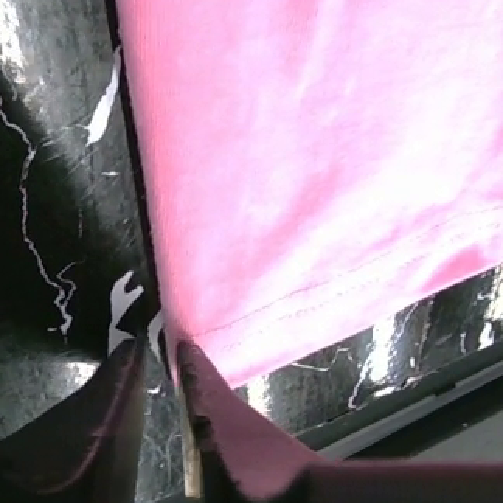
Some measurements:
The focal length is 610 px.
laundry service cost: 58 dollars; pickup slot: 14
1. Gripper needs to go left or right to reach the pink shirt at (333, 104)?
right
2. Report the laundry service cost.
58 dollars
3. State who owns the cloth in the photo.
Can't tell from the photo
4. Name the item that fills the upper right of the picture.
A piece of pink fabric, likely a shirt
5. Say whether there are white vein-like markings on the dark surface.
Yes, there are
